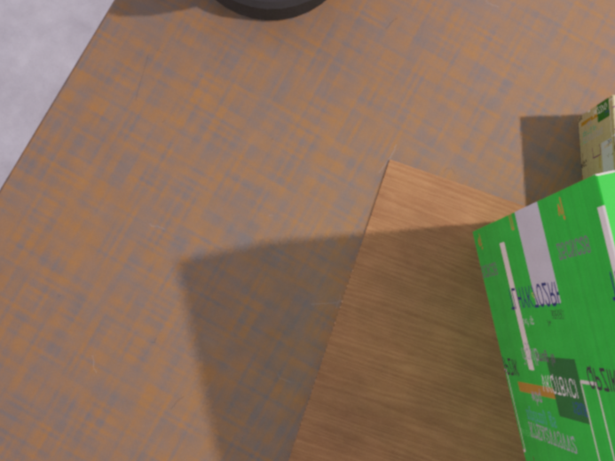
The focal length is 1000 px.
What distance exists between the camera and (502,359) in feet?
2.435

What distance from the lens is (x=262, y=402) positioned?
73.5 centimetres

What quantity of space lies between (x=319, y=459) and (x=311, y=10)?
336mm

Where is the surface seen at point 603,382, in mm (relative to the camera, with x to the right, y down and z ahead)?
(157, 80, 529)

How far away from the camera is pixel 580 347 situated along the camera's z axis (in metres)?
0.555

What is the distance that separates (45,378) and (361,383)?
23.0cm

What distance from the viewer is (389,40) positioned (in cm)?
76.7

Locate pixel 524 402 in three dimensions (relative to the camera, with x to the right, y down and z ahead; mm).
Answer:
(153, 122, 706)

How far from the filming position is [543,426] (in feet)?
2.191

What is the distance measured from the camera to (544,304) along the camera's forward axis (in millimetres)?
607

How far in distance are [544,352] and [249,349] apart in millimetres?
221

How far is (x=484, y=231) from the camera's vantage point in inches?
28.12

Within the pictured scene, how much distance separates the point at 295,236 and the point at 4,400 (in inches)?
9.52

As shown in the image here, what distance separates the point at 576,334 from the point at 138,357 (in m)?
0.327

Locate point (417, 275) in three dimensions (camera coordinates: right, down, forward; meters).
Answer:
(0.082, 0.033, 0.748)

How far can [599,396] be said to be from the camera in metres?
0.541

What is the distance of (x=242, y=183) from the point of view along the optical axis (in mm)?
750
